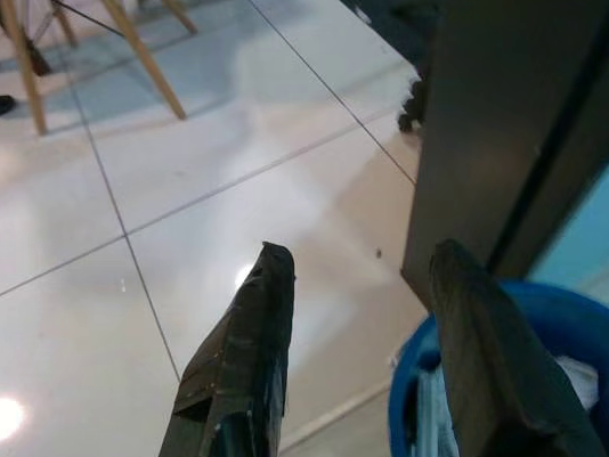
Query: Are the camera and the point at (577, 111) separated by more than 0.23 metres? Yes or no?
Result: Yes.
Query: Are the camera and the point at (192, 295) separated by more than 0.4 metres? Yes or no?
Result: Yes.
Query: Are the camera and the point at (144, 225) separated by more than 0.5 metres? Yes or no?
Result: Yes.
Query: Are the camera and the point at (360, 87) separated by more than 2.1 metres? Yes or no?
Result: No.
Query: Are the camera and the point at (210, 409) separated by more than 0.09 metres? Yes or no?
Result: No.
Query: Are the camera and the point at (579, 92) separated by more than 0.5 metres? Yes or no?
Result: No.
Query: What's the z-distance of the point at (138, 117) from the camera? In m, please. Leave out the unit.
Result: 1.107
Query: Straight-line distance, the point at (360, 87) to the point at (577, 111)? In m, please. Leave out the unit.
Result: 0.806
